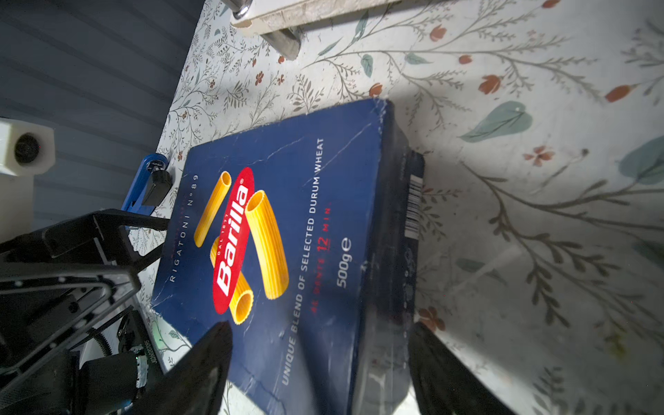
From the fingertips, the distance to the spaghetti box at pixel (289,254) comes to 0.04 m.
